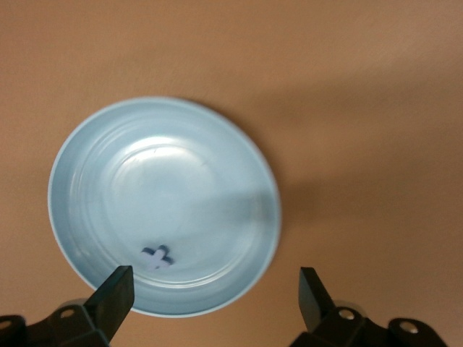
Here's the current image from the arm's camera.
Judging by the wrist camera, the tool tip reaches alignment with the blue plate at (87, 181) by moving up.
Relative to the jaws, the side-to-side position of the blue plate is 4.8in to the left.
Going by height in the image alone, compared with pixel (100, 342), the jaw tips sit higher.
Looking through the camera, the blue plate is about 10.0in away.
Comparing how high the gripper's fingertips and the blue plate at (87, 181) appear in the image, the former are lower.
